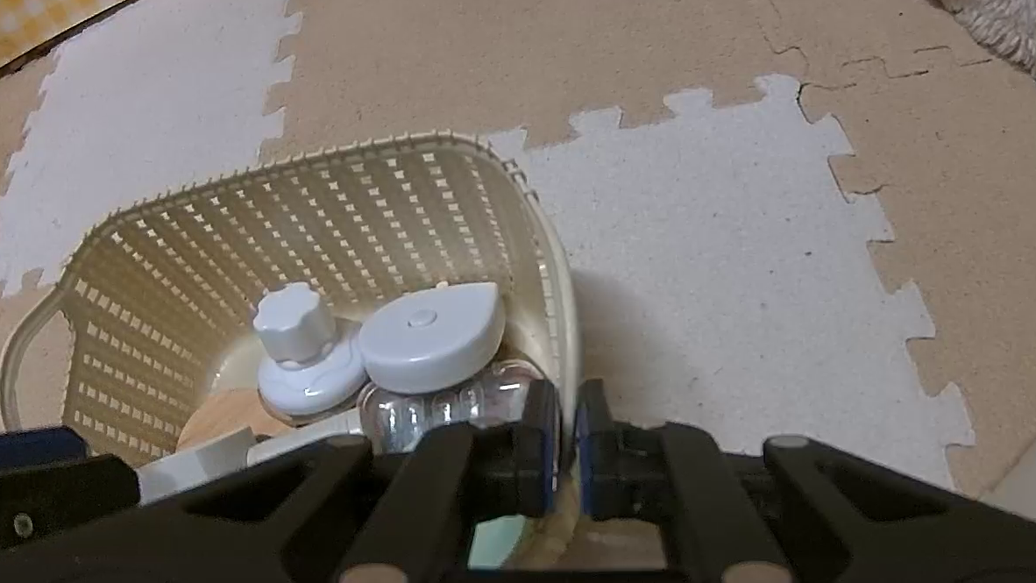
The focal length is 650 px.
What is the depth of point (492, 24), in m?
0.367
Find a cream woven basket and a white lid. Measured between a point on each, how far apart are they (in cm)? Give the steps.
Cream woven basket: at (164, 282), depth ≈ 23.6 cm
White lid: at (432, 337), depth ≈ 22.5 cm
Gap across the image ≈ 12.4 cm
Depth gap = 23.6 − 22.5 = 1.1 cm
Total distance = √(gap across the image² + depth gap²) = √(12.4² + 1.1²) = 12.4 cm
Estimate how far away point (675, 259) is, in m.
0.273
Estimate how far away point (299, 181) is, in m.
0.208
